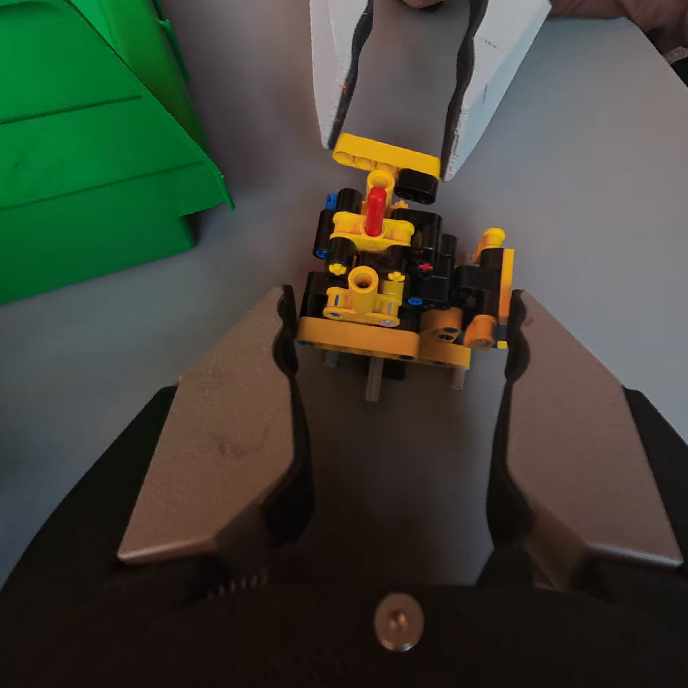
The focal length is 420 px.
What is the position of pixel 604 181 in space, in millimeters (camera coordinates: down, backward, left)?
(-82, -189, -130)

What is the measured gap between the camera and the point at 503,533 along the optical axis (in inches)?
2.87

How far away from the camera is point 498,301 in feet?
0.417

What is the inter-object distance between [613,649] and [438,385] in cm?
11.6

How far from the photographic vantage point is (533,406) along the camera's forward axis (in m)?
0.081

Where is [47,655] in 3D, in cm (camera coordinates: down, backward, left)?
(3.7, -5.8, 3.4)

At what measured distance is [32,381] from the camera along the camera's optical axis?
0.160 metres

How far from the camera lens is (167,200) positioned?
0.139 meters

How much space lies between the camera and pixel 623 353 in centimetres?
16.3

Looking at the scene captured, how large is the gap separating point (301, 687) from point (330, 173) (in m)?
0.180

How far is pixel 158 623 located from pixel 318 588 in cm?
2.1

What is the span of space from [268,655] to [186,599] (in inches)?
0.63

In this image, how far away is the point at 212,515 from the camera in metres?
0.070

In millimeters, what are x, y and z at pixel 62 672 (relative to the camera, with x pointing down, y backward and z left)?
(38, -56, 32)

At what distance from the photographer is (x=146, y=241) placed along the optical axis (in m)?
0.157

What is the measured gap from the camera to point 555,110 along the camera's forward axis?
0.662ft
